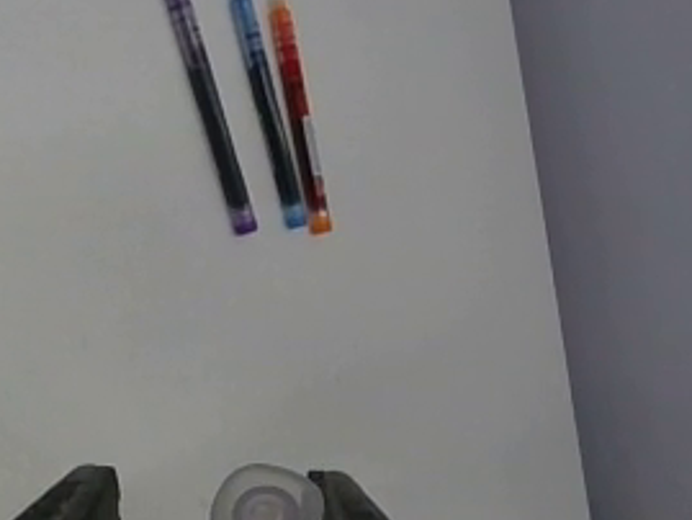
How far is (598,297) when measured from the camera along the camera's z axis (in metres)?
0.775

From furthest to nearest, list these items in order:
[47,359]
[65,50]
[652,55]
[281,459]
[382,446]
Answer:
[652,55] > [382,446] > [281,459] > [65,50] > [47,359]

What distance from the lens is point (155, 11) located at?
0.434 meters

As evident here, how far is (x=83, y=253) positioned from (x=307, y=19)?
0.679 feet

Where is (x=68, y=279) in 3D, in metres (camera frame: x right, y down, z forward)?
(-0.104, 0.007, 0.371)

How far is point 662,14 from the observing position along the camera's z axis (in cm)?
73.5

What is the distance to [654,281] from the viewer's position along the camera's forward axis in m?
0.752

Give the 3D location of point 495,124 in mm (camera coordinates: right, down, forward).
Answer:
(98, -88, 698)

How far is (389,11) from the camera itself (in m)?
0.602

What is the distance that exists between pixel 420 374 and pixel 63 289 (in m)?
0.259

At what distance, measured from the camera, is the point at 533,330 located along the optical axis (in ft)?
2.326

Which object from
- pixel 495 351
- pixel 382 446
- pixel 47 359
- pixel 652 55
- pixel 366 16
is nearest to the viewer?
pixel 47 359

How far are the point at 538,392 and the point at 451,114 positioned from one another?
7.88 inches

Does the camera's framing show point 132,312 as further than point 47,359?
Yes

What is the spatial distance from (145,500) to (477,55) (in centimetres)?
41.3

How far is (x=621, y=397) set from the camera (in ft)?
2.532

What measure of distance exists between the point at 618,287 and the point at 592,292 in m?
0.020

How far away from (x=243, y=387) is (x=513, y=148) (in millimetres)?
344

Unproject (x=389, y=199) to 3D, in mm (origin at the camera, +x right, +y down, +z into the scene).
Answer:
(23, -32, 571)

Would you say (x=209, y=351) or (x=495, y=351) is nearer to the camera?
(x=209, y=351)

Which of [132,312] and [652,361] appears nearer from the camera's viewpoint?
[132,312]

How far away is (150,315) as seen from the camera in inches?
15.91

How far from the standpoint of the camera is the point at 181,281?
422mm
